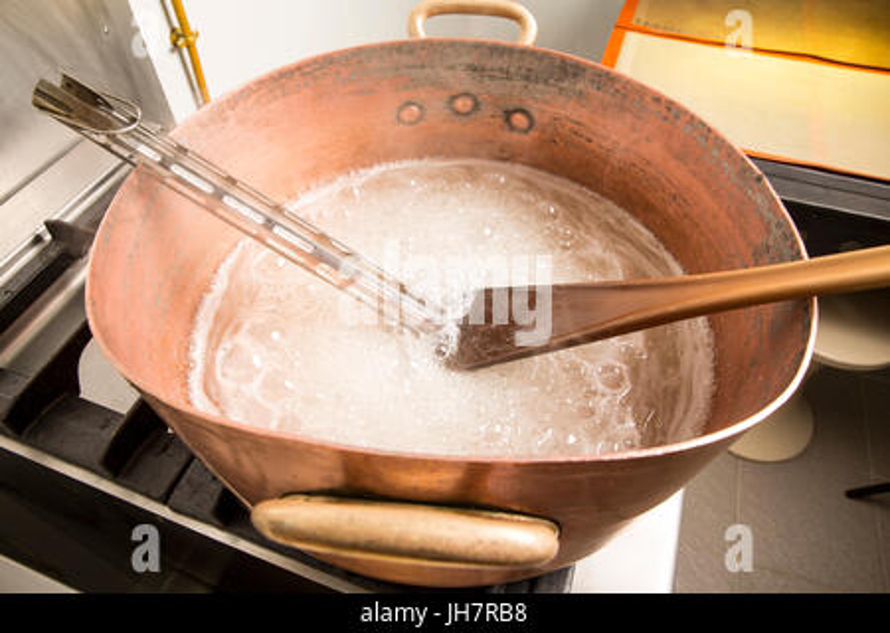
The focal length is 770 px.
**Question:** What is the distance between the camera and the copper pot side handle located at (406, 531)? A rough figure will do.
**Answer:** About 36 centimeters

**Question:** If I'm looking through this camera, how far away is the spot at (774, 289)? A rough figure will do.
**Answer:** About 45 centimeters

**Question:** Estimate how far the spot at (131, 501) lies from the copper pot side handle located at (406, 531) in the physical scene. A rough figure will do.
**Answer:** About 25 centimeters

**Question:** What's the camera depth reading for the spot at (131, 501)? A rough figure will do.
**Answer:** About 51 centimeters

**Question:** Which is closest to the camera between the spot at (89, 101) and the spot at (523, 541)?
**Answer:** The spot at (523, 541)

